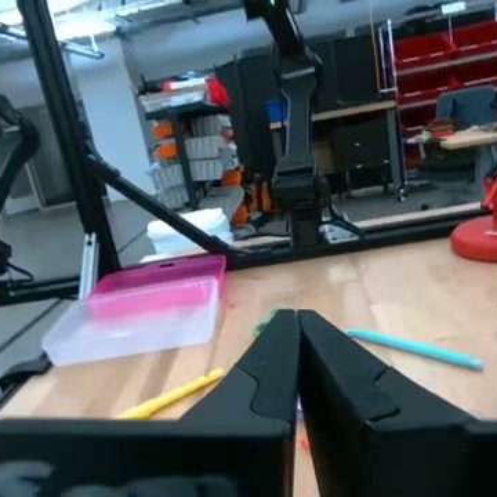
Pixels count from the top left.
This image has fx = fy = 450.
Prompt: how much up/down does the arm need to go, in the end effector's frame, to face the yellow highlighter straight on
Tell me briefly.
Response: Looks like 0.228 m down.

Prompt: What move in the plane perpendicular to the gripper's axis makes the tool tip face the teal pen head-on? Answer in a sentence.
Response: It needs 0.144 m to the right and 0.186 m down.

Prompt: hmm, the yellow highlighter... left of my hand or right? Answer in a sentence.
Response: The answer is left.

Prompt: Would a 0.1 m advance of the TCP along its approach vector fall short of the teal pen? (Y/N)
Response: Y

